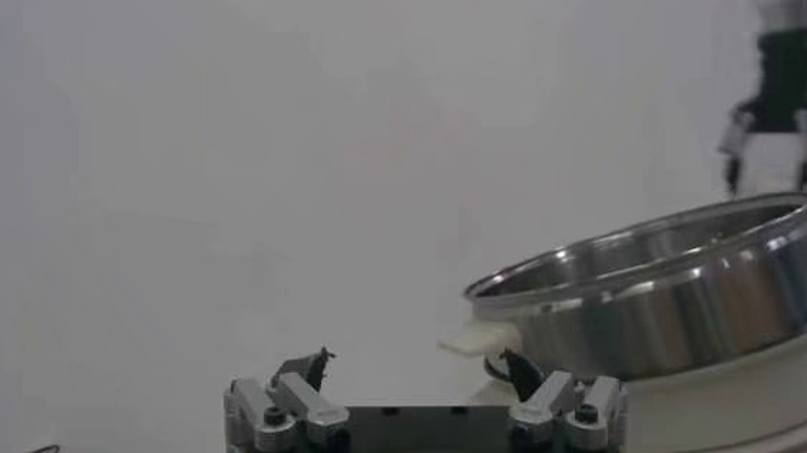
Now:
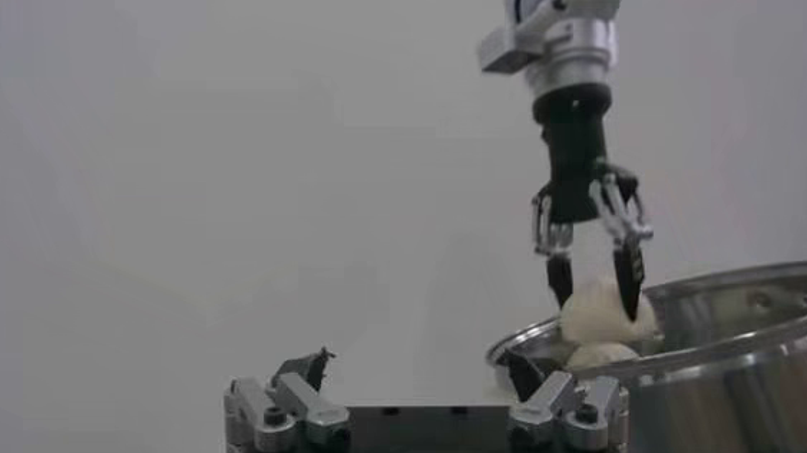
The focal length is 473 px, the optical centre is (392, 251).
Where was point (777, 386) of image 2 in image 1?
[719, 295]
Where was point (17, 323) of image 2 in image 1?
[10, 282]
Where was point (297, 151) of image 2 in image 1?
[278, 105]
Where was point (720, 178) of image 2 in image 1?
[691, 125]
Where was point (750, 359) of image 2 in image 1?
[696, 272]
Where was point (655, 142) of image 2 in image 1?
[629, 91]
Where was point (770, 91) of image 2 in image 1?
[741, 37]
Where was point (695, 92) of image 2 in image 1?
[669, 40]
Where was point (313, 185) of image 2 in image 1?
[295, 139]
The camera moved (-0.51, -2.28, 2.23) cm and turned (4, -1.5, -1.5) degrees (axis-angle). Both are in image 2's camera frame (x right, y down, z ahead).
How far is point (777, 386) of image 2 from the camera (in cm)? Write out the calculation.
In image 1: (719, 295)
Lens distortion: small
With the camera's turn undone = (719, 295) rotated by (-4, 1.5, 1.5) degrees = (739, 339)
Shift in y = 339 - 386 = -47 px
Pixels from centre = 339 - 251 = 88 px
Depth = (focal length * move down - pixels from centre * move ahead) / shift = (473 * (-2.28) - 88 * 2.23) / (-47) = (-1078.44 - 196.24) / (-47) = -1274.68 / (-47) = 27.1 cm
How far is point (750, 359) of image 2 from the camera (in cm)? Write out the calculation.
In image 1: (696, 272)
Lens distortion: small
With the camera's turn undone = (696, 272) rotated by (-4, 1.5, 1.5) degrees = (715, 314)
Shift in y = 314 - 359 = -45 px
Pixels from centre = 314 - 251 = 63 px
Depth = (focal length * move down - pixels from centre * move ahead) / shift = (473 * (-2.28) - 63 * 2.23) / (-45) = (-1078.44 - 140.49) / (-45) = -1218.93 / (-45) = 27.1 cm
